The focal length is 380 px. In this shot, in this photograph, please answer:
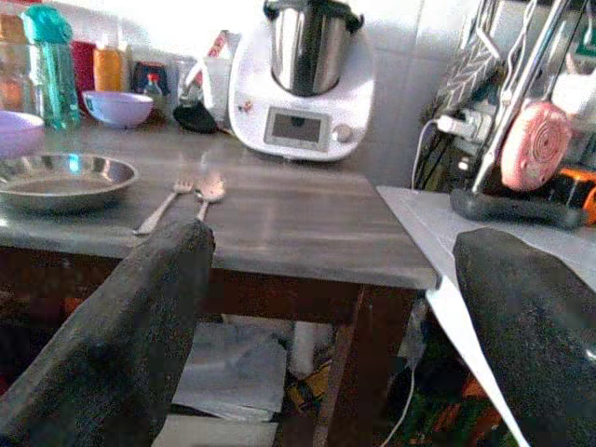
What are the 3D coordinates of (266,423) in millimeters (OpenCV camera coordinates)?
(-64, 428, 788)

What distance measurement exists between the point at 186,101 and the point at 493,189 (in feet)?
2.26

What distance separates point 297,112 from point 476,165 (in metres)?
0.36

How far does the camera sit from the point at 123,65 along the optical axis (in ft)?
2.89

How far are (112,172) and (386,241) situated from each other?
0.35 metres

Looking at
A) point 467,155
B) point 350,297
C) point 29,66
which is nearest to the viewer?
point 350,297

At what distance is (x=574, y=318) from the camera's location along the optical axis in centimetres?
6.2

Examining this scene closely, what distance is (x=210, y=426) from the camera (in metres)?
0.80

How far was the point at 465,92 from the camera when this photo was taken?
2.640 feet

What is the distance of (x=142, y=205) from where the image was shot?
0.44m

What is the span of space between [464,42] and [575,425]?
97.3 centimetres

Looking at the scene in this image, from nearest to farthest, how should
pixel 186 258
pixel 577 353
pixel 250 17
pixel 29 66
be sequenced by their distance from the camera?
pixel 577 353 < pixel 186 258 < pixel 29 66 < pixel 250 17

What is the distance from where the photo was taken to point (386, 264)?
39.6cm

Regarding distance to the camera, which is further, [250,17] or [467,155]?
[250,17]

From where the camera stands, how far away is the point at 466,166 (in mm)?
728

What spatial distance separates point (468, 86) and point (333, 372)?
653mm

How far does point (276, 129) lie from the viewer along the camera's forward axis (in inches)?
28.85

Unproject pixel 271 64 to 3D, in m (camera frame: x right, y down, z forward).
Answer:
(-0.054, -0.319, 0.785)

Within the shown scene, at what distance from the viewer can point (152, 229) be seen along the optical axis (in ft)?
1.27

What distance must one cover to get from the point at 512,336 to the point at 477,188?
707mm

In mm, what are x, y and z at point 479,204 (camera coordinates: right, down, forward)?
(270, -21, 561)

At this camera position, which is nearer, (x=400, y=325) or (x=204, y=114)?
(x=400, y=325)
